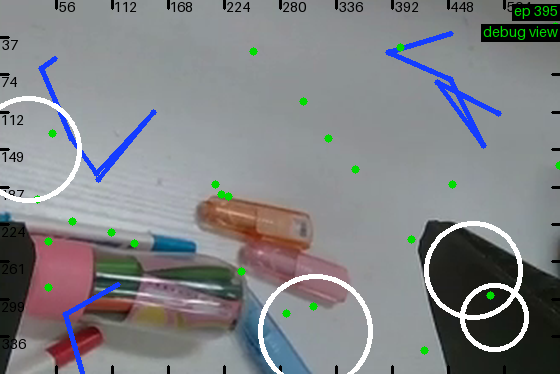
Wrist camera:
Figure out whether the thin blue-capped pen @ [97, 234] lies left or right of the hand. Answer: left
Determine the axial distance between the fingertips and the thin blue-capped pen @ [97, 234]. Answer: roughly 12.9 cm
